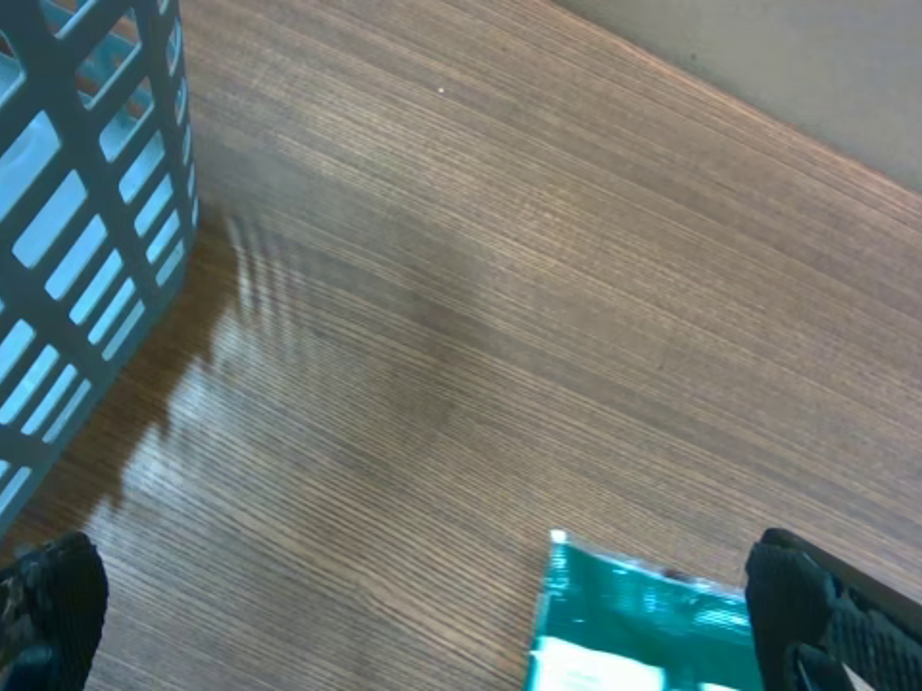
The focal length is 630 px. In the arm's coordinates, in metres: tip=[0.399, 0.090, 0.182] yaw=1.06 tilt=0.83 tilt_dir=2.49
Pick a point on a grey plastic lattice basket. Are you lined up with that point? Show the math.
Grey plastic lattice basket: pixel (8, 204)
Going straight down, the gripper lands at: (361, 580)
Gap right in the image ~ -0.094 m
Gap up in the image ~ 0.080 m
Image right, in the arm's axes = (cos(yaw), sin(yaw)) = (cos(1.06), sin(1.06)) = (0.489, 0.872)
Image up, in the arm's axes = (-sin(yaw), cos(yaw)) = (-0.872, 0.489)
Move = gap right * image right + gap up * image up = -0.094 * (0.489, 0.872) + 0.080 * (-0.872, 0.489) = (-0.116, -0.043) m
Target = tip + move = (0.399, 0.090) + (-0.116, -0.043) = (0.283, 0.047) m
Distance to move = sqrt((-0.116)**2 + (-0.043)**2) = 0.124 m
Lined up (within 0.02 m)? 0.124 >= 0.02, so no
